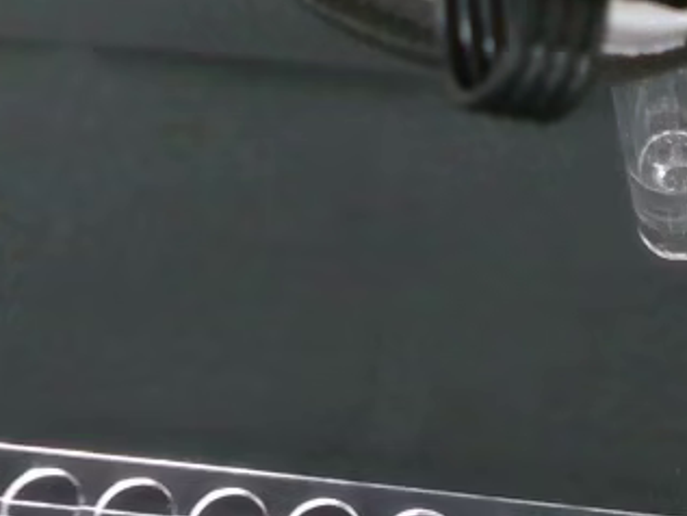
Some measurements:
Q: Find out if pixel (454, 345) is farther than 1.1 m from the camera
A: No
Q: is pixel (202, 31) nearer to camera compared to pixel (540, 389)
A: No
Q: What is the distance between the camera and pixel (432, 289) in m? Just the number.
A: 0.44
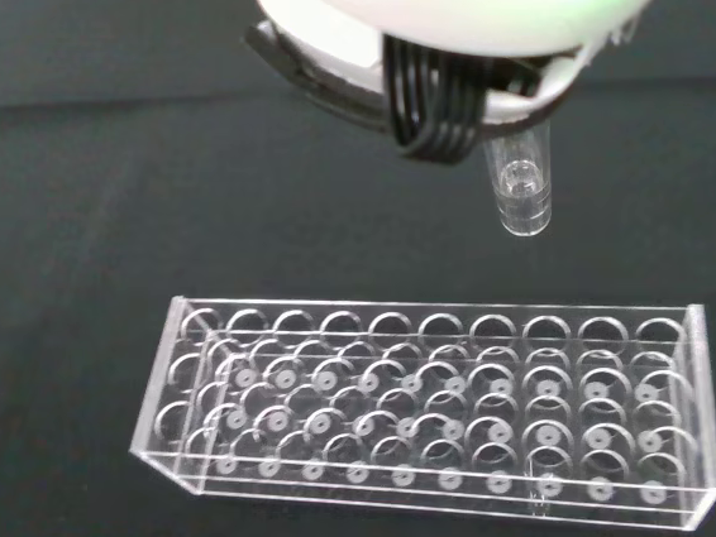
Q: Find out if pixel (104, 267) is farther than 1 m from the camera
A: No
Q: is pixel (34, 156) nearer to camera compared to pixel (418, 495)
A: No
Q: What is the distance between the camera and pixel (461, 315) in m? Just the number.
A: 0.43
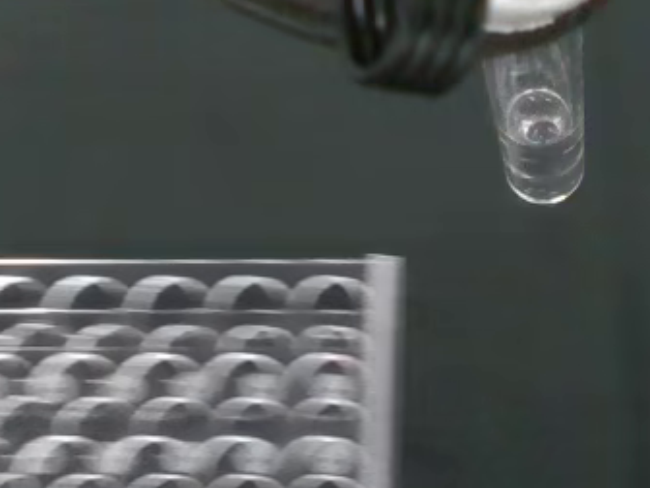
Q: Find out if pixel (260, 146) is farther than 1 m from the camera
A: No
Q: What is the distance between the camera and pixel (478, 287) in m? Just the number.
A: 0.42
